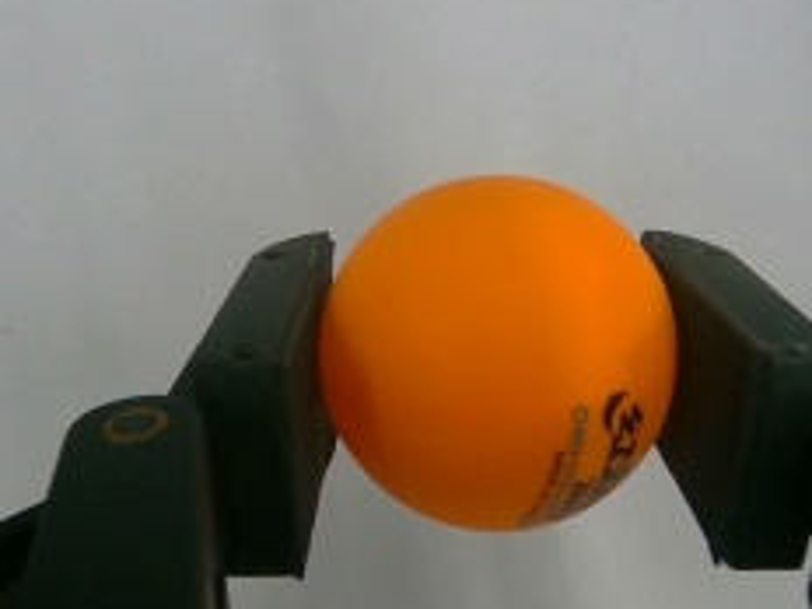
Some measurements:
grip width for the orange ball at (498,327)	4.2 cm
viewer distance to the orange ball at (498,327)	8.2 cm
